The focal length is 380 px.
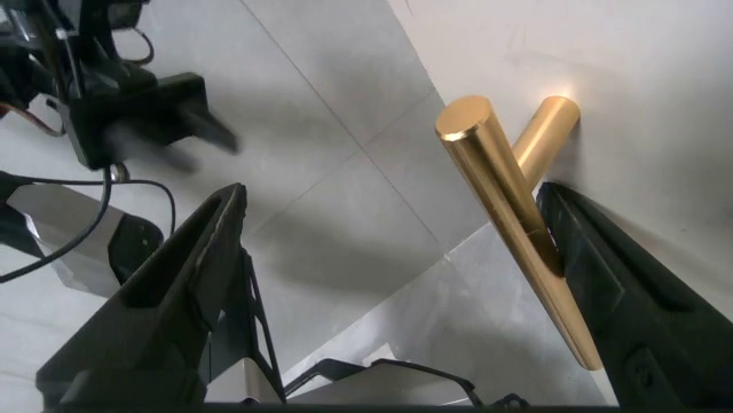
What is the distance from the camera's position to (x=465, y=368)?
797 millimetres

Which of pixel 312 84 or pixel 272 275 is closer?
pixel 312 84

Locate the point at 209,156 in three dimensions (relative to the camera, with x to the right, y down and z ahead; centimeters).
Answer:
(-24.9, -8.2, 59.4)

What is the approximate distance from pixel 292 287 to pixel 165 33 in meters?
0.537

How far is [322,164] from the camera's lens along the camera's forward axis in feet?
2.065

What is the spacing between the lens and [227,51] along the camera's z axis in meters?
0.489

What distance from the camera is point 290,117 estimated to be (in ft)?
1.851

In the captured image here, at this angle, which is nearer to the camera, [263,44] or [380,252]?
[263,44]

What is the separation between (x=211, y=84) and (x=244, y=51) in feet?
0.222

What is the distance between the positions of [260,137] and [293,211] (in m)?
0.162

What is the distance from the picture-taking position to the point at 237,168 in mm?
604

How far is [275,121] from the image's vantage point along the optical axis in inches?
22.20

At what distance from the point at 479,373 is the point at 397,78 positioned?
1.980ft

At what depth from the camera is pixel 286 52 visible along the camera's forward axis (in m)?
0.505

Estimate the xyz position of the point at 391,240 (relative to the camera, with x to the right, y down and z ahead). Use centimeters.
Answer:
(5.2, 6.7, 77.9)

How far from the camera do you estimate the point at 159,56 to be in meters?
0.480

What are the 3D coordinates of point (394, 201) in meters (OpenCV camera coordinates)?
(0.054, -0.013, 0.710)

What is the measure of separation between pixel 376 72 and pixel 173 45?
0.886 feet

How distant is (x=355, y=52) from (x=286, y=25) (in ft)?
0.320

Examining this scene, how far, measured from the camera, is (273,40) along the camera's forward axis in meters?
0.492

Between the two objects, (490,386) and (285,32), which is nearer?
(285,32)
